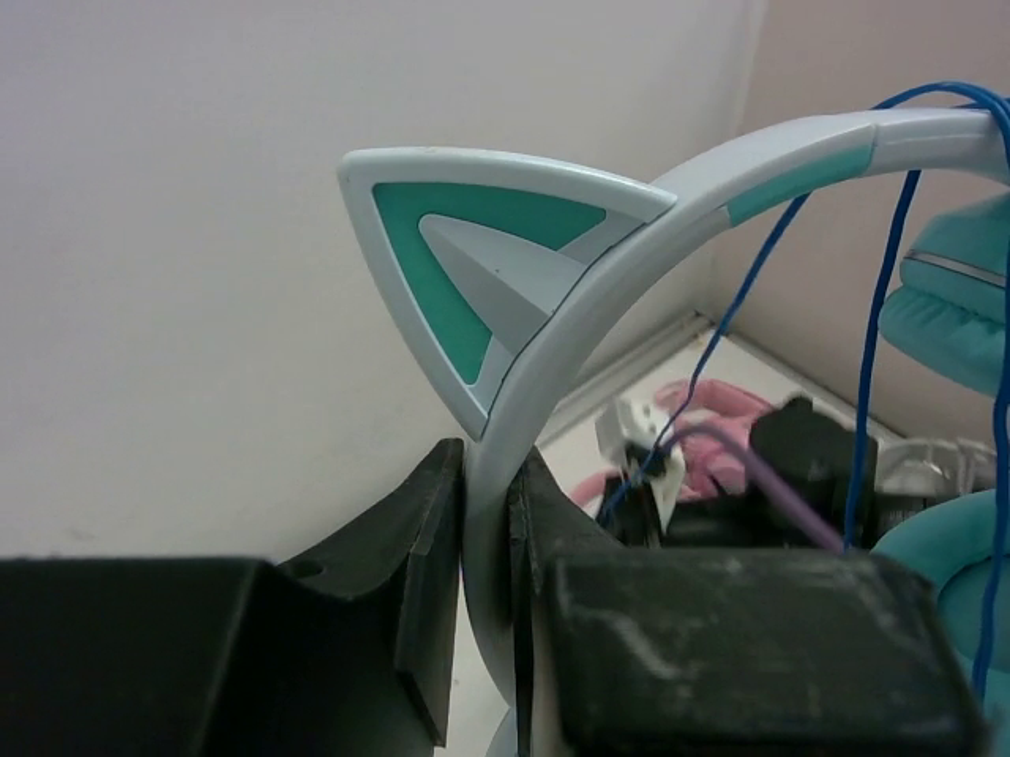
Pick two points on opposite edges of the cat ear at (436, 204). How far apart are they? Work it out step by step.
Physical span ≈ 3.8 cm
Opposite edges: (371, 150), (558, 305)
Apparent span = √((558 - 371)² + (305 - 150)²) = 243 px
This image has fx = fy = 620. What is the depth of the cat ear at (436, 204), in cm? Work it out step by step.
Distance = focal length · physical span / apparent span = 620 · 3.8 / 243 = 9.7 cm
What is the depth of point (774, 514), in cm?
37.4
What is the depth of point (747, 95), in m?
0.810
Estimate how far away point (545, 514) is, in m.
0.097
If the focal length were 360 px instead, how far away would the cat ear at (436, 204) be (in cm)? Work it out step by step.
Distance = focal length · physical span / apparent span = 360 · 3.8 / 243 = 5.6 cm
